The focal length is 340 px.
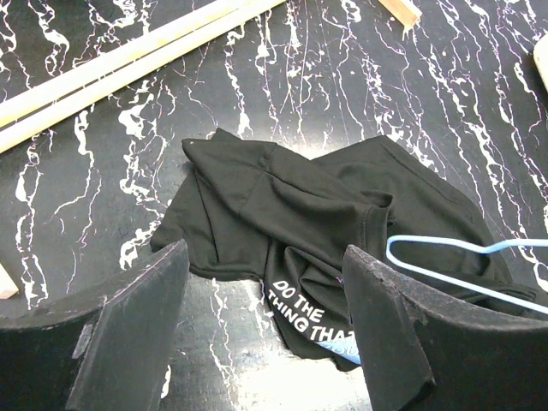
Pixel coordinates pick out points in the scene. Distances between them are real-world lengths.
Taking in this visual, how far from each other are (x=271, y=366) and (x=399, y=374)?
26.5 centimetres

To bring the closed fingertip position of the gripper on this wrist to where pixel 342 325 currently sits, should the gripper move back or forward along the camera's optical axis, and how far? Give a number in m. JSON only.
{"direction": "forward", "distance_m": 0.132}

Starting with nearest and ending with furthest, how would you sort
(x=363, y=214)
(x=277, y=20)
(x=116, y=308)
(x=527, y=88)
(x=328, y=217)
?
1. (x=116, y=308)
2. (x=363, y=214)
3. (x=328, y=217)
4. (x=277, y=20)
5. (x=527, y=88)

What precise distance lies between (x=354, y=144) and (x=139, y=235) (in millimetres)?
263

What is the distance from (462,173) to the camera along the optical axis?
426mm

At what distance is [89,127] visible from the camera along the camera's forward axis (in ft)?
1.186

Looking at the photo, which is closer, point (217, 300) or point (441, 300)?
point (441, 300)

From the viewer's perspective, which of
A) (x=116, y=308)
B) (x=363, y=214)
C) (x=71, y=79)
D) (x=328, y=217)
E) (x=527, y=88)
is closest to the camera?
(x=116, y=308)

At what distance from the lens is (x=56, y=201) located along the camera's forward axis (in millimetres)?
334

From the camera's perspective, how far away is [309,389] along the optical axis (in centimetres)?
32.2

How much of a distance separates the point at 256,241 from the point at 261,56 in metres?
0.241

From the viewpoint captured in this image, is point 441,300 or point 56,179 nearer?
point 441,300

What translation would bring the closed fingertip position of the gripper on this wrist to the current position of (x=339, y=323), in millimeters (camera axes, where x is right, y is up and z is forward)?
(63, -79, 135)

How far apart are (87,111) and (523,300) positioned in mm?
469

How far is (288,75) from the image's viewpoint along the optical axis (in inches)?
16.71

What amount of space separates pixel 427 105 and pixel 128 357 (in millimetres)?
474

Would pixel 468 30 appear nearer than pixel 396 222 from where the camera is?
No

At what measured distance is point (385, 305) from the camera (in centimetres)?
9.4

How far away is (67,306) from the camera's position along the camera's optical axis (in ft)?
0.256

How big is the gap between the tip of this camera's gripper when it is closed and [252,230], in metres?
0.194

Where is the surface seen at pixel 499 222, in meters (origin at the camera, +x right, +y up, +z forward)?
(0.289, -0.018, 0.414)

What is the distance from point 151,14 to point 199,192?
9.68 inches

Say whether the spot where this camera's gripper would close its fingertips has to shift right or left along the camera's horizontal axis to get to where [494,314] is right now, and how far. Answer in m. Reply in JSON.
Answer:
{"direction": "right", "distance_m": 0.053}

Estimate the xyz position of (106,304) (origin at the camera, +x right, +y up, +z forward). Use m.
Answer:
(-0.038, -0.023, 0.079)

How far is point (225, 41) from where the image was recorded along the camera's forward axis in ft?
1.390

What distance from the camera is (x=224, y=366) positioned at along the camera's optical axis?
1.037 feet

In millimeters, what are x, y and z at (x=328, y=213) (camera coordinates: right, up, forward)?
(53, -5, 297)
